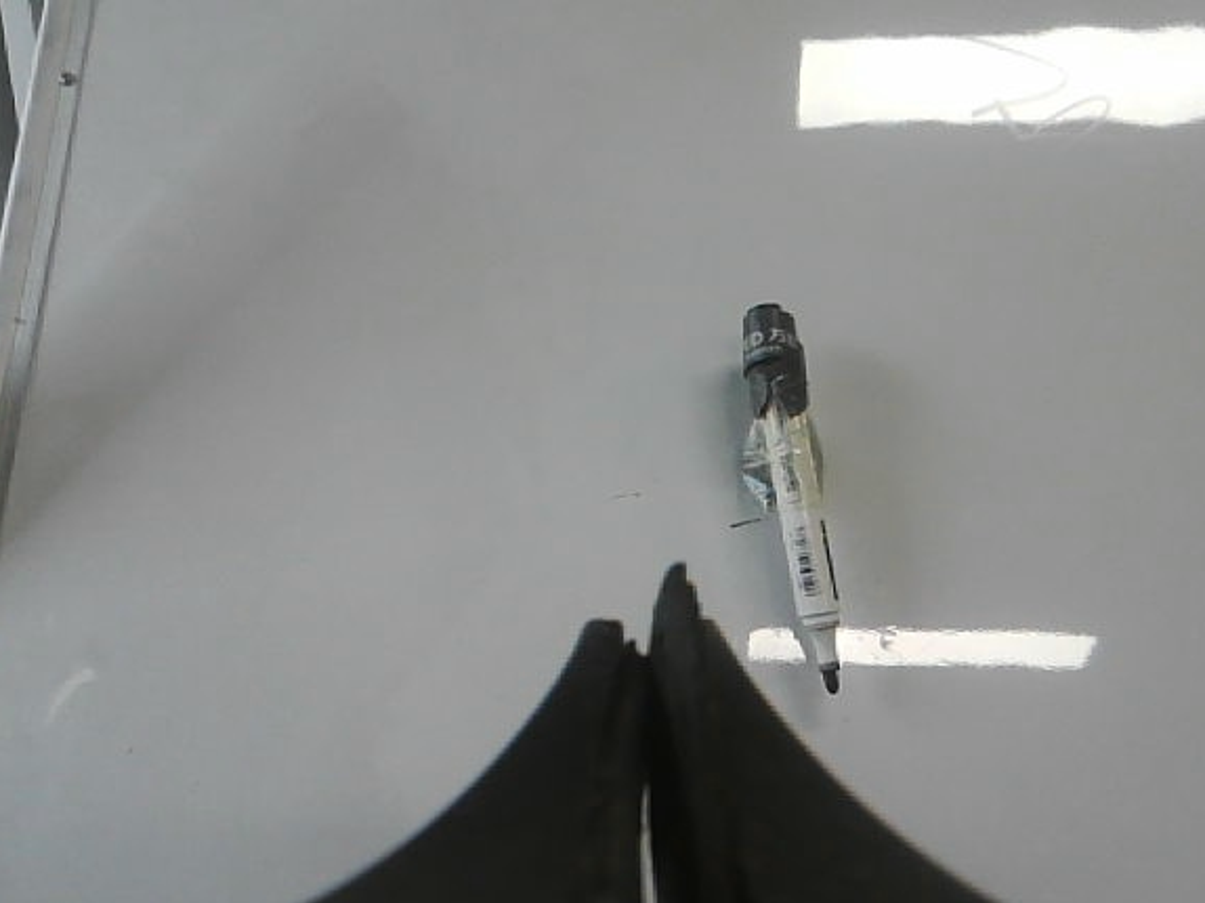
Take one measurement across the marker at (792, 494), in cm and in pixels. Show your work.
Real size ≈ 12.8 cm
Endpoints: (764, 304), (819, 670)
Size in the image = √((819 − 764)² + (670 − 304)²) = 370 px
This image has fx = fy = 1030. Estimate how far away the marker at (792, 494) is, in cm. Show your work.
Depth = focal length × real size / size in the image = 1030 × 12.8 / 370 = 35.6 cm
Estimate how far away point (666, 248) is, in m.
0.402
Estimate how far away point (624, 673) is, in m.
0.098
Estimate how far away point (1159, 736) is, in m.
0.359
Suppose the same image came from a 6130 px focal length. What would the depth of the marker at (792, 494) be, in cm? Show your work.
Depth = focal length × real size / size in the image = 6130 × 12.8 / 370 = 212.1 cm
